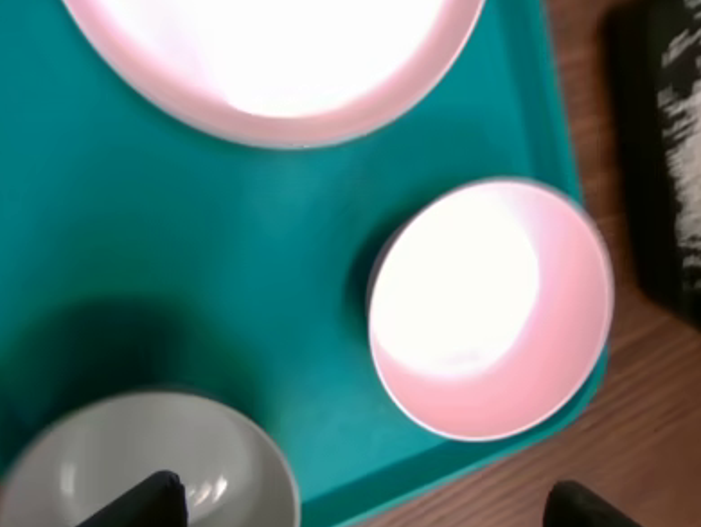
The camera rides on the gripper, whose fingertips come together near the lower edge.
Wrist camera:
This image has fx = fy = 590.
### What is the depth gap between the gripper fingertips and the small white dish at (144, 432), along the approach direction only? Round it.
Around 15 centimeters.

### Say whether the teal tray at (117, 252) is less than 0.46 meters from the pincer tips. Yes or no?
Yes.

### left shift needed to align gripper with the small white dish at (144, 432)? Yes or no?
Yes.

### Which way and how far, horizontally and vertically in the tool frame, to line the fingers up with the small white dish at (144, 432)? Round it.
Left: 10 centimeters, then down: 11 centimeters.

